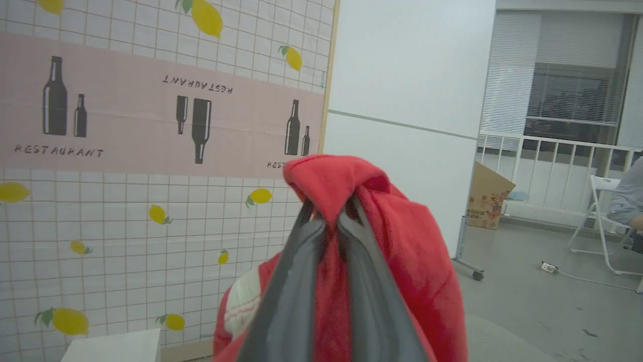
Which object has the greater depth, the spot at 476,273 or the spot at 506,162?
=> spot at 506,162
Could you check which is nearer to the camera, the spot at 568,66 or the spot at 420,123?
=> spot at 420,123
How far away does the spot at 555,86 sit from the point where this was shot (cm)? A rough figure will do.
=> 256
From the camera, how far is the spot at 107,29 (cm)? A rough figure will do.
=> 54
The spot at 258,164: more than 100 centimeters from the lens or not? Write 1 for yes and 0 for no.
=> 0
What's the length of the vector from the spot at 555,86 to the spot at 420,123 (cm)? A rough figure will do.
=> 250
